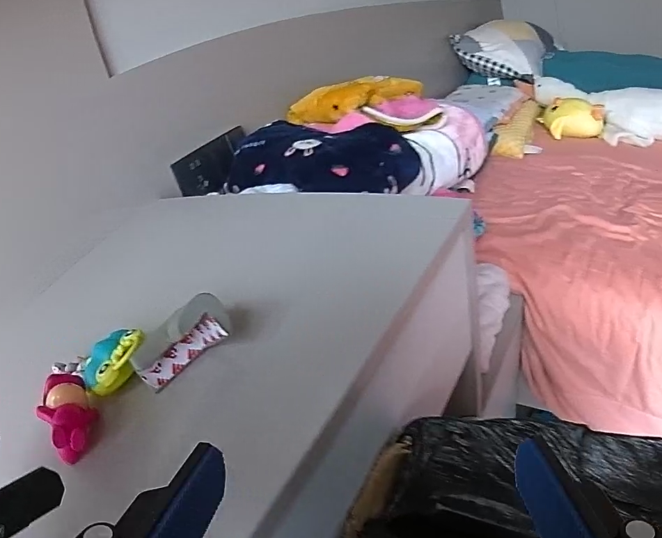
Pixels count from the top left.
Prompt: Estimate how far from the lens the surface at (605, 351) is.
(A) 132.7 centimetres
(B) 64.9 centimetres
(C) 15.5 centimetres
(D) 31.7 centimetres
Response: B

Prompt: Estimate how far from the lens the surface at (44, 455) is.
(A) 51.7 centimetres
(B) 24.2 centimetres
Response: B

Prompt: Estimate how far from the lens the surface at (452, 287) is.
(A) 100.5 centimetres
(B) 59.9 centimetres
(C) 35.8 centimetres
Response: C

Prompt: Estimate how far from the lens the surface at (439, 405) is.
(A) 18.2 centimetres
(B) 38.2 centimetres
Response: B

